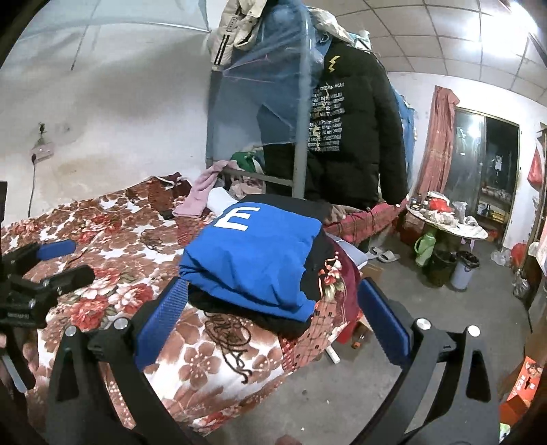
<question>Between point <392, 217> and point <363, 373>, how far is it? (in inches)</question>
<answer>It's about 51.4 inches.</answer>
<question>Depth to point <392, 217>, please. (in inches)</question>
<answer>Depth: 63.4 inches.</answer>
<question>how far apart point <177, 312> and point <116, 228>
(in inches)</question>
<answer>38.0 inches or so.</answer>
